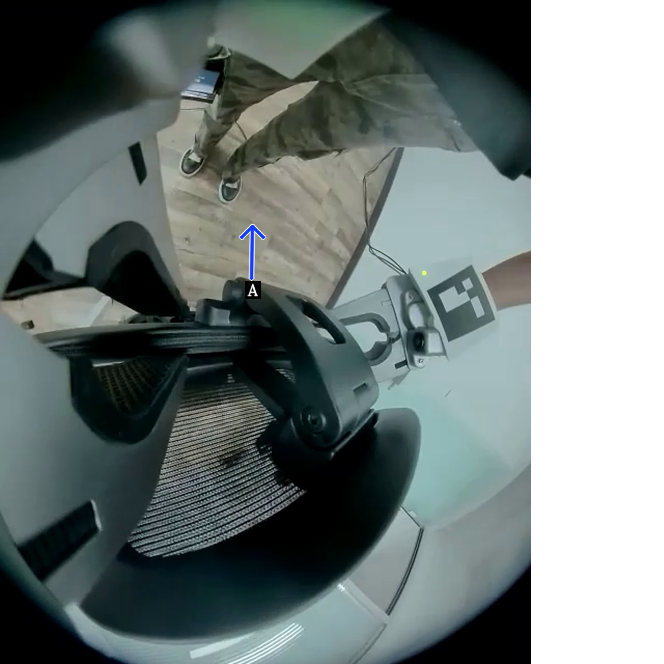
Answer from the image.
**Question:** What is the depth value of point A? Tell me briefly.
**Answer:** 87.2 cm, roughly.

